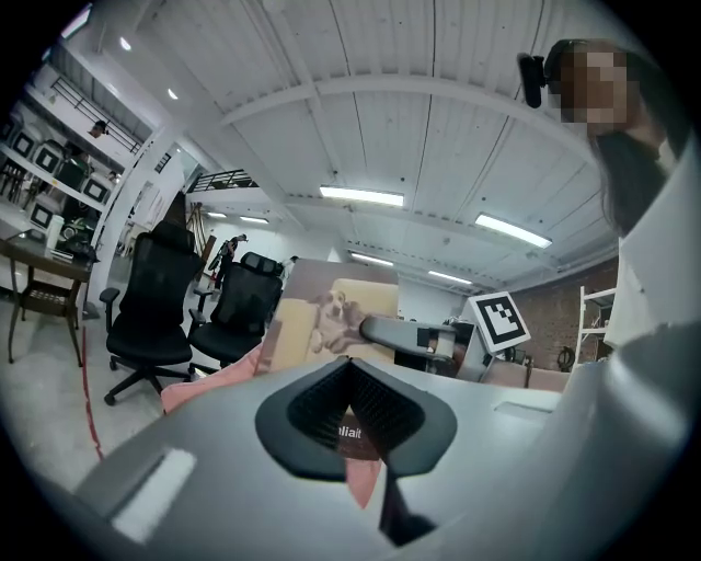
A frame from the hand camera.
The spot at (454, 150) appears at a camera distance of 5.0 feet.
From the camera, the spot at (437, 282) is more distant than the spot at (417, 164) by 10.8 feet.
As far as I can tell, the spot at (274, 220) is 16.7 feet from the camera.
The spot at (380, 347) appears at a camera distance of 0.6 feet.
For the spot at (232, 298) versus the spot at (283, 208), closer to the camera is the spot at (232, 298).
